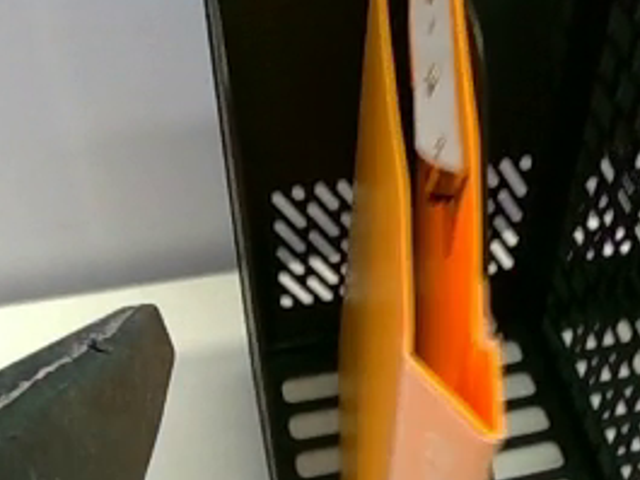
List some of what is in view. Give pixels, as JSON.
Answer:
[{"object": "folder", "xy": [406, 435]}]

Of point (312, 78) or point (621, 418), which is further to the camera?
point (621, 418)

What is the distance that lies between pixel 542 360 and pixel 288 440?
0.152 meters

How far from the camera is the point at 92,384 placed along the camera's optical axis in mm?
127

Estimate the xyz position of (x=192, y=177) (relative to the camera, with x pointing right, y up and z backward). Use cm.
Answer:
(-7.2, 3.6, -56.1)

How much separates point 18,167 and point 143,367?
0.416m

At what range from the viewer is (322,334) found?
542mm

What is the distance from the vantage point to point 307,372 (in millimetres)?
541

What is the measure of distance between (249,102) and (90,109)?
0.135m

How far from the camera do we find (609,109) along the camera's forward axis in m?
0.405

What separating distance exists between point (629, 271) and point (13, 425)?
0.351 m

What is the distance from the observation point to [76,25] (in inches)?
18.84

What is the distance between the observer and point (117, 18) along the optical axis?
0.479 m

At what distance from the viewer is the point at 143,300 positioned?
597 mm

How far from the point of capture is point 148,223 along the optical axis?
580mm

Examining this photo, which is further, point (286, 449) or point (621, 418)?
point (286, 449)

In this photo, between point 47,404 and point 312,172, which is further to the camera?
point 312,172

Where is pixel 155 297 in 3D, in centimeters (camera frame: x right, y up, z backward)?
(-9.7, -3.5, -59.5)
